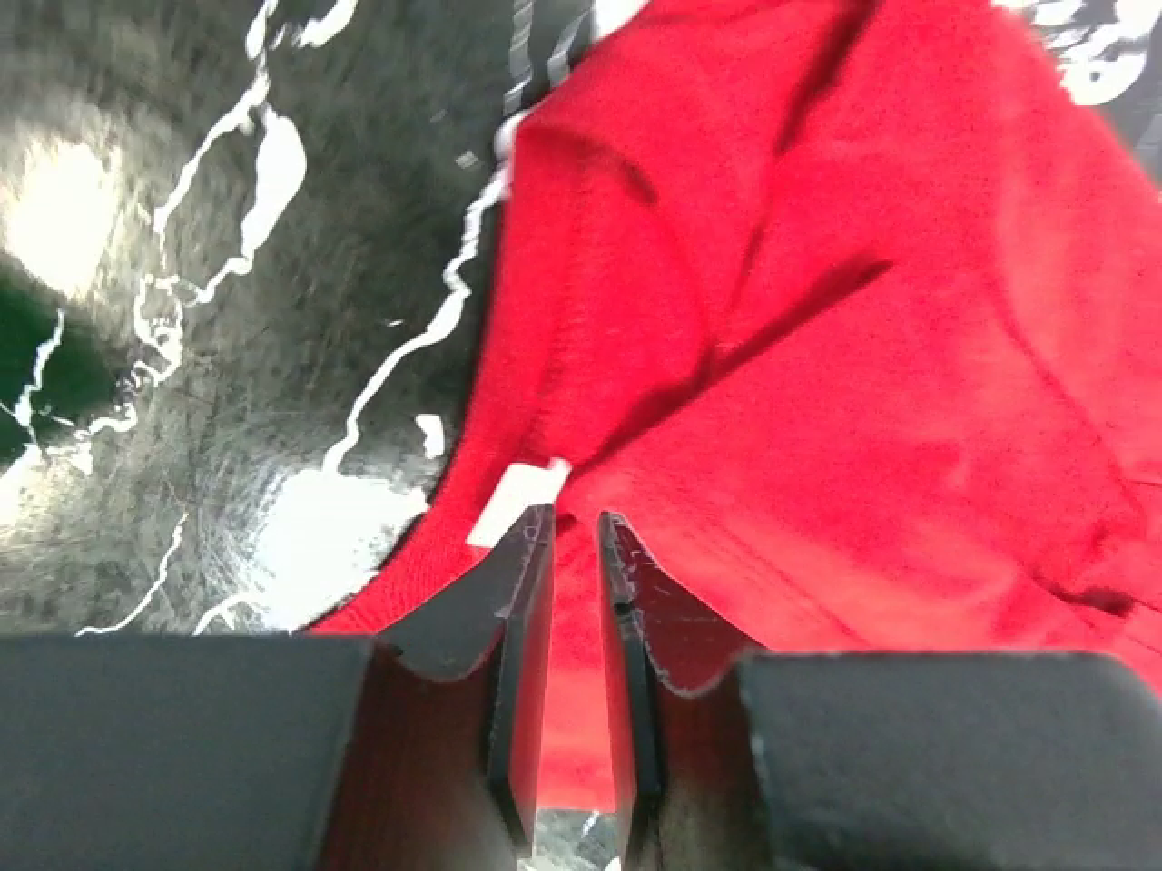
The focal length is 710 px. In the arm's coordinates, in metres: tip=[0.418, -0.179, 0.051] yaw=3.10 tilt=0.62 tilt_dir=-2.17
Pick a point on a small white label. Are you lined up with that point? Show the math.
Small white label: pixel (527, 485)
Going straight down, the gripper lands at: (531, 478)
Error right in the image ≈ -0.001 m
Error up in the image ≈ -0.002 m
Image right, in the arm's axes = (cos(yaw), sin(yaw)) = (cos(3.10), sin(3.10)) = (-0.999, 0.042)
Image up, in the arm's axes = (-sin(yaw), cos(yaw)) = (-0.042, -0.999)
Move = error right × image right + error up × image up = -0.001 × (-0.999, 0.042) + (-0.002) × (-0.042, -0.999) = (0.001, 0.002) m
New position = tip + move = (0.418, -0.179) + (0.001, 0.002) = (0.419, -0.177) m
Length of the move = √(0.001² + 0.002²) = 0.002 m
Lined up (within 0.02 m)? 0.002 < 0.02, so yes
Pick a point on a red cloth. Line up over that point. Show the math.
Red cloth: pixel (828, 303)
Going straight down, the gripper lands at: (531, 478)
Error right in the image ≈ 0.084 m
Error up in the image ≈ 0.040 m
Image right, in the arm's axes = (cos(yaw), sin(yaw)) = (cos(3.10), sin(3.10)) = (-0.999, 0.042)
Image up, in the arm's axes = (-sin(yaw), cos(yaw)) = (-0.042, -0.999)
Move = error right × image right + error up × image up = 0.084 × (-0.999, 0.042) + 0.040 × (-0.042, -0.999) = (-0.086, -0.036) m
New position = tip + move = (0.418, -0.179) + (-0.086, -0.036) = (0.332, -0.215) m
Length of the move = √((-0.086)² + (-0.036)²) = 0.093 m
Already lined up (within 0.02 m)? 0.093 ≥ 0.02, so no
